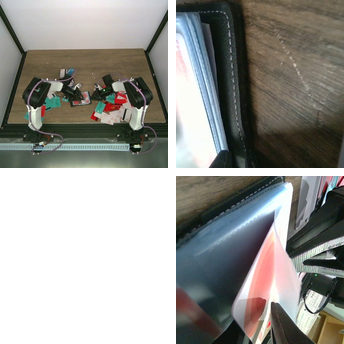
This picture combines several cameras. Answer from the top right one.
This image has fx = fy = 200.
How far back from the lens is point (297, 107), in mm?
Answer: It's 62 mm away.
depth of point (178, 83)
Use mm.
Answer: Looks like 88 mm.
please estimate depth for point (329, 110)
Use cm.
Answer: It's 5.4 cm away.
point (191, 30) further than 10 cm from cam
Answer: No.
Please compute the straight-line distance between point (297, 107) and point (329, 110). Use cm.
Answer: Roughly 1.1 cm.
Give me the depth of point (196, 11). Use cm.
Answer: It's 8.1 cm away.
